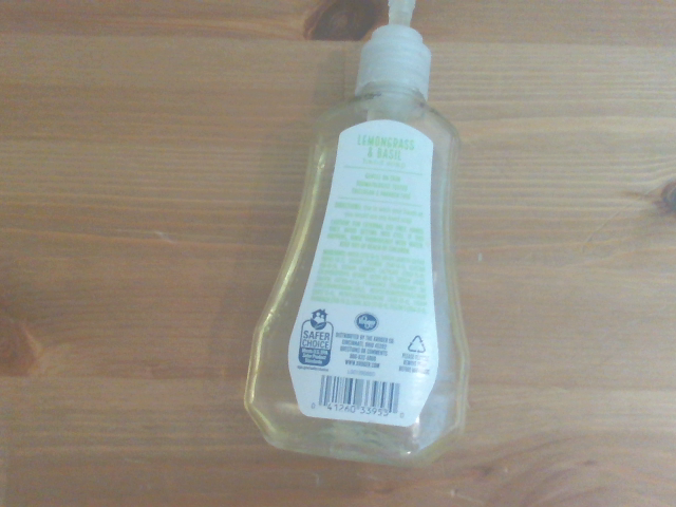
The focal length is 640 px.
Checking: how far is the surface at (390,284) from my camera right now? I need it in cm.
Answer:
approx. 20.3 centimeters
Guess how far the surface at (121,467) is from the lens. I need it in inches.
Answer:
approx. 9.2 inches
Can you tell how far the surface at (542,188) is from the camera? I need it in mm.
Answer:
approx. 252 millimeters
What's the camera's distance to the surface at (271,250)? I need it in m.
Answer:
approx. 0.248 meters
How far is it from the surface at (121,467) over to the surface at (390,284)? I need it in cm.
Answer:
approx. 12.0 centimeters
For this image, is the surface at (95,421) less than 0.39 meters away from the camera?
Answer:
yes
